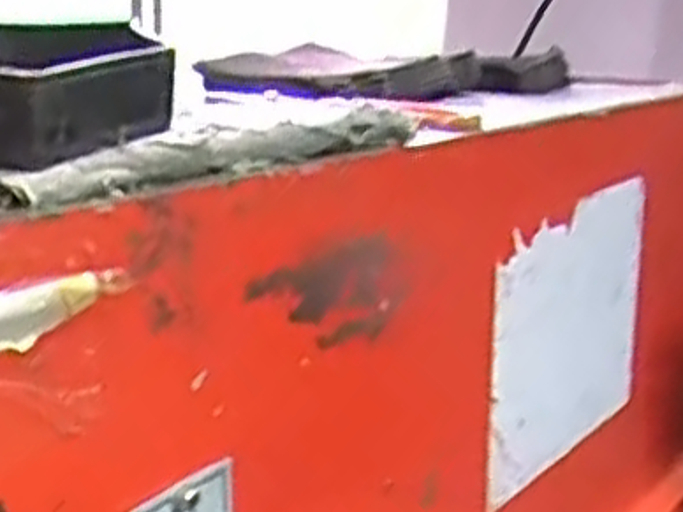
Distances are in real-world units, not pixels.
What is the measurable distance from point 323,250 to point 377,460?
0.115m

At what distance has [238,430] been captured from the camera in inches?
17.71

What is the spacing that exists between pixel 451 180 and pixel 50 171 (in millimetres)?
256

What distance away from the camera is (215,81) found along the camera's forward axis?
0.658m

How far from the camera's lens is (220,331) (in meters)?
0.441

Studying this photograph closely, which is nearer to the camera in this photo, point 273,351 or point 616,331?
point 273,351

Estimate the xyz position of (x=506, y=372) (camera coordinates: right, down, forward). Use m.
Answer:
(0.109, 0.077, 0.791)

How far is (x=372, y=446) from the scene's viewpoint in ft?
1.777

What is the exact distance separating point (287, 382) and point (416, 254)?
110mm

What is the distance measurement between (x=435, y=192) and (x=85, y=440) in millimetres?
241

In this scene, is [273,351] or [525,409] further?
[525,409]

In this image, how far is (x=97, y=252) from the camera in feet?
1.251

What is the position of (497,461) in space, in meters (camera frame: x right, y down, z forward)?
(0.089, 0.118, 0.682)

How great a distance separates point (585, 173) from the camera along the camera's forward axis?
74.2 centimetres

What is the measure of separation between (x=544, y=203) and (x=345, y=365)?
0.220m

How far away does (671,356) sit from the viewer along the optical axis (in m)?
1.239

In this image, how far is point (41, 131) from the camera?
0.369 m

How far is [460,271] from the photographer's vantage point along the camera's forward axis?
60.3 centimetres

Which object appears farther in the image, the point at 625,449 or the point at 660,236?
the point at 660,236

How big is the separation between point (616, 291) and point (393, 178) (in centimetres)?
30.7

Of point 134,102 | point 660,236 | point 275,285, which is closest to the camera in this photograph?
point 134,102

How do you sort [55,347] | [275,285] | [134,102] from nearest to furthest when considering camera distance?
[55,347], [134,102], [275,285]

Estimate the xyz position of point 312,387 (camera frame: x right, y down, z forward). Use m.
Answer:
(-0.012, 0.056, 0.499)
